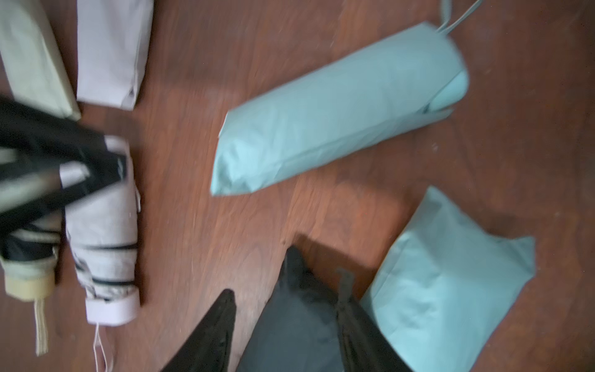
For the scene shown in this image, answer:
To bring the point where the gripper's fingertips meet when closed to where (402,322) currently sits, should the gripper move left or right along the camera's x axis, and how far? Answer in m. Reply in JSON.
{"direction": "right", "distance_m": 0.074}

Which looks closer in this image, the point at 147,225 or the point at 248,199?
the point at 248,199

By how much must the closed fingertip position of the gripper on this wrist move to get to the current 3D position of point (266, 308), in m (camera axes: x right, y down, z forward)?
(-0.022, 0.047, 0.081)

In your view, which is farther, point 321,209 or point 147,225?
point 147,225

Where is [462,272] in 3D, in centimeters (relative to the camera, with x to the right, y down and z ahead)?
(11.0, 5.2, 13.3)

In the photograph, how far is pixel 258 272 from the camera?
195mm

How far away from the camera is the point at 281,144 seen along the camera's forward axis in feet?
0.468

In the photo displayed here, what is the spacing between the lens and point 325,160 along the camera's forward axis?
150 millimetres

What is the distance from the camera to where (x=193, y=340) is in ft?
0.207

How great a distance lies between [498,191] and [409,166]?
0.065m

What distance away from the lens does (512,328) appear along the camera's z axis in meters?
0.157

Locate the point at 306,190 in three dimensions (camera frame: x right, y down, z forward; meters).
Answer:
(0.014, 0.005, 0.187)

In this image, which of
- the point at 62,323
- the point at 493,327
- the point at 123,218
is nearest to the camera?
the point at 493,327

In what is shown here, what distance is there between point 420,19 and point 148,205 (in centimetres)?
30.0

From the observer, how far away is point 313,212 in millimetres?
185

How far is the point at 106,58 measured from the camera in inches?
8.89

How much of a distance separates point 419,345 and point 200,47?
0.296 metres

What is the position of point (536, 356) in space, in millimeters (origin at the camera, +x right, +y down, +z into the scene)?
(181, 118, 153)

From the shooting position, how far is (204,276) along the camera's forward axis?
207 millimetres

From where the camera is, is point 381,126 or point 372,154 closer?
point 381,126

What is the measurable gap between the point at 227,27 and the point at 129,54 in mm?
114

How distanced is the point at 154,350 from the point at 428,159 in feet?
1.040

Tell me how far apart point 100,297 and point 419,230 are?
285 mm

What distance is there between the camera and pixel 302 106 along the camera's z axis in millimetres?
142

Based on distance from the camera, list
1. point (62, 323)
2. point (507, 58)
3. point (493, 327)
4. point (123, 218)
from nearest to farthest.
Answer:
point (493, 327), point (507, 58), point (123, 218), point (62, 323)

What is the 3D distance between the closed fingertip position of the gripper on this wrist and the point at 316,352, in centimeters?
8.4

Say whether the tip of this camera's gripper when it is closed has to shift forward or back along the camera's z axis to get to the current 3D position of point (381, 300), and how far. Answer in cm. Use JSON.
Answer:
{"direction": "forward", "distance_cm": 4.6}
